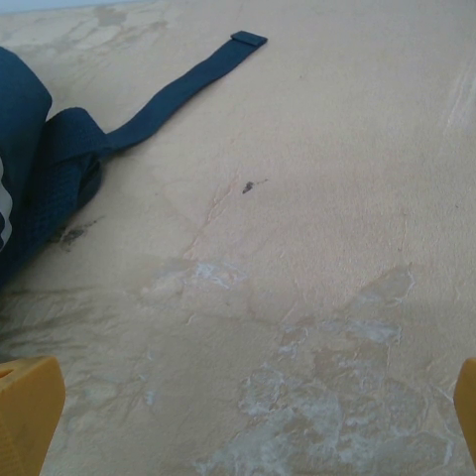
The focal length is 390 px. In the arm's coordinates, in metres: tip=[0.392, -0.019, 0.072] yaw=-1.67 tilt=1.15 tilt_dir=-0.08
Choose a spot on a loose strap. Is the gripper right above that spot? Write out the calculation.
Loose strap: at (179, 89)
Where the gripper would land: (272, 437)
Gap right in the image ≈ -0.059 m
Gap up in the image ≈ 0.217 m
Image right, in the arm's axes = (cos(yaw), sin(yaw)) = (cos(-1.67), sin(-1.67)) = (-0.099, -0.995)
Image up, in the arm's axes = (-sin(yaw), cos(yaw)) = (0.995, -0.099)
Move = gap right × image right + gap up × image up = -0.059 × (-0.099, -0.995) + 0.217 × (0.995, -0.099) = (0.222, 0.037) m
New position = tip + move = (0.392, -0.019) + (0.222, 0.037) = (0.614, 0.018) m
Distance to move = √(0.222² + 0.037²) = 0.225 m
Lined up (within 0.02 m)? 0.225 ≥ 0.02, so no
